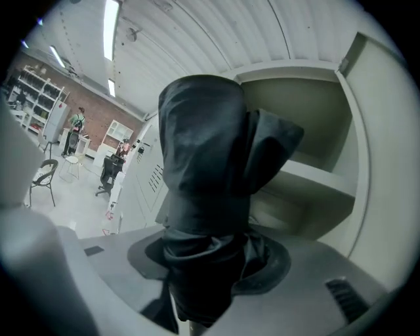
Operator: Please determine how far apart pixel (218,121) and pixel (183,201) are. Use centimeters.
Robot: 6.4 cm
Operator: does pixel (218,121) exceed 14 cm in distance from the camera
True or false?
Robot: False
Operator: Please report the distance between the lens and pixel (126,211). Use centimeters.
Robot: 30.4 cm
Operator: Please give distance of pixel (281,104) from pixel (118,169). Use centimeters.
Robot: 241.3 cm
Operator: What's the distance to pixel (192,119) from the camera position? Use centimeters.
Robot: 6.5 cm
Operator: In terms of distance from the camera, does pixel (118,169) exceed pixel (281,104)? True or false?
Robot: True
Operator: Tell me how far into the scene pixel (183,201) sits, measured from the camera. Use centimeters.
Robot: 7.2 cm
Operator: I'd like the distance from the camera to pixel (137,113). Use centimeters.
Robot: 319.8 cm
